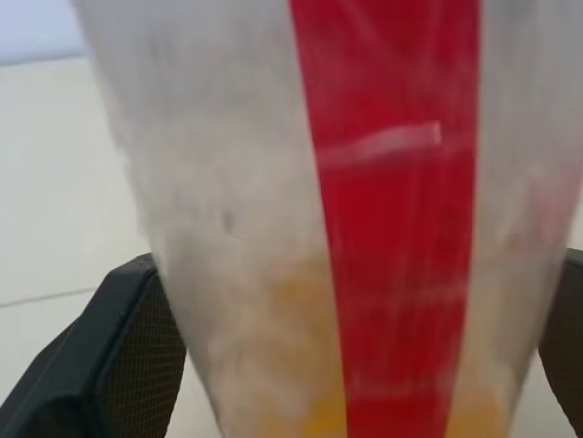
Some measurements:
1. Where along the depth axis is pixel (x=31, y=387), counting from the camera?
6.0cm
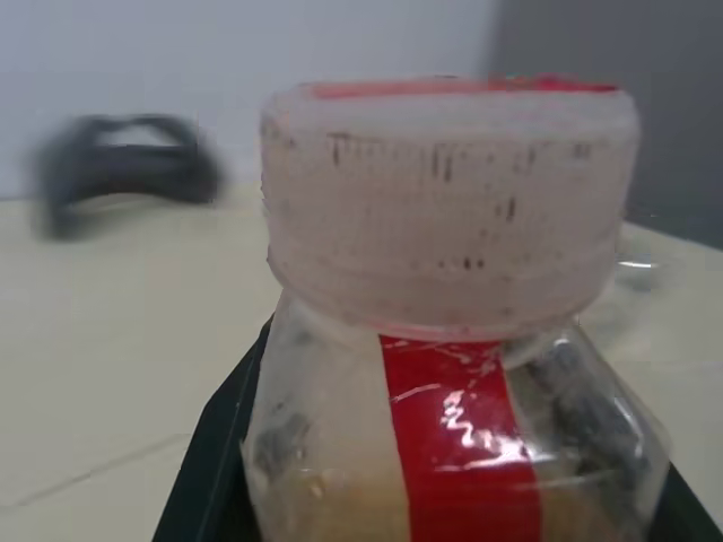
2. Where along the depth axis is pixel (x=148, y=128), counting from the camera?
39.7cm
